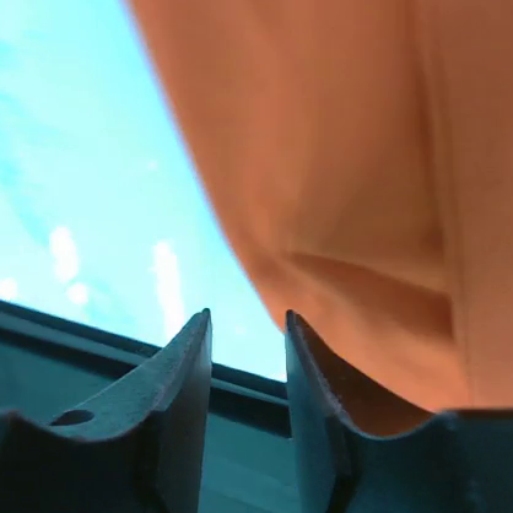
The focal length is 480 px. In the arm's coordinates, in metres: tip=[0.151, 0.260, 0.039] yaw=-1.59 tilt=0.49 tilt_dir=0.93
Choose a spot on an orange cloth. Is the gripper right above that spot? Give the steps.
Orange cloth: at (452, 145)
Where the gripper would land: (280, 272)
Error right in the picture ≈ 0.046 m
Error up in the picture ≈ 0.055 m
Picture right, in the arm's axes = (cos(yaw), sin(yaw)) = (cos(-1.59), sin(-1.59)) = (-0.019, -1.000)
Picture up, in the arm's axes = (-sin(yaw), cos(yaw)) = (1.000, -0.019)
Move = error right × picture right + error up × picture up = 0.046 × (-0.019, -1.000) + 0.055 × (1.000, -0.019) = (0.054, -0.047) m
Target = tip + move = (0.151, 0.260) + (0.054, -0.047) = (0.205, 0.213) m
Length of the move = √(0.054² + (-0.047)²) = 0.072 m
Lined up (within 0.02 m)? 0.072 ≥ 0.02, so no
